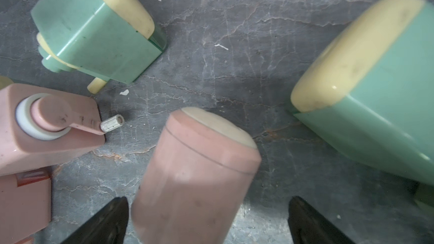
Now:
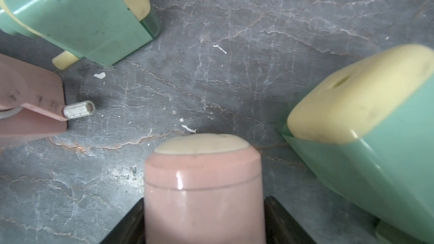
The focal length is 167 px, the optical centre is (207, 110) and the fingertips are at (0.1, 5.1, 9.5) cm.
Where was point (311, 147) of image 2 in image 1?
[316, 118]
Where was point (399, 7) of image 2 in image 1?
out of view
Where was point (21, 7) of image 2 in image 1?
[61, 49]
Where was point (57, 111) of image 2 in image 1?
[96, 127]
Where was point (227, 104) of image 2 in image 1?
[236, 96]
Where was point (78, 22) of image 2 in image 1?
[100, 51]
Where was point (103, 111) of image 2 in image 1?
[131, 122]
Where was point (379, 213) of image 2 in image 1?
[401, 172]
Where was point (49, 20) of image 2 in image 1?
[80, 54]
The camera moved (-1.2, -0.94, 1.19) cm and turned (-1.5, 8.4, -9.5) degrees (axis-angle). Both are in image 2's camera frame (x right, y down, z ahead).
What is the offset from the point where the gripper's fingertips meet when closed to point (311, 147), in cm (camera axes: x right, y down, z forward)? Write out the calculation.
Match in image 1: (316, 118)
Lens distortion: small
With the camera's turn undone = (316, 118) rotated by (1.5, -8.4, 9.5) degrees = (282, 128)
Disparity in x = 282 - 311 = -29 px
Pixels from centre = 282 - 207 = 75 px
Depth = (focal length * move right - pixels from centre * move ahead) / disparity = (167 * (-1.2) - 75 * 1.19) / (-29) = (-200.4 - 89.25) / (-29) = -289.65 / (-29) = 10.0 cm
Right of the camera = (x - centre x) * depth / focal length = (311 - 207) * 10.0 / 167 = 6.2 cm
Down from the camera = (y - centre y) * depth / focal length = (147 - 110) * 10.0 / 167 = 2.2 cm
From the fingertips = (right, down, depth) - fingertips = (6.2, 2.2, 10.0) - (0.1, 5.1, 9.5) = (6.1, -2.9, 0.5) cm
Between the fingers? no
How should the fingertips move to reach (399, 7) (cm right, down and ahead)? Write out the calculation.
Match in image 1: out of view, so can't triangulate
Estimated depth ≈ 14.5 cm
Right of the camera ≈ 16.7 cm
Down from the camera ≈ -8.4 cm
From the fingertips = (right, down, depth) - fingertips = (16.7, -8.4, 14.5) - (0.1, 5.1, 9.5) = (16.6, -13.5, 5.0) cm
Between the fingers? no
